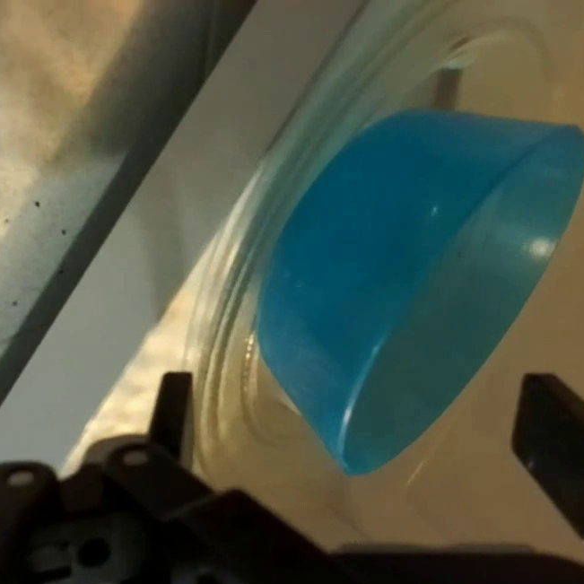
Teleop here, how wide is the blue bowl near [370, 251] so I can set the jaws? (in centimetres) Round it. Return JSON. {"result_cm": 9}
How far from the camera would you say the blue bowl near [370, 251] is? (in centimetres) Round it. Return JSON. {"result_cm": 16}
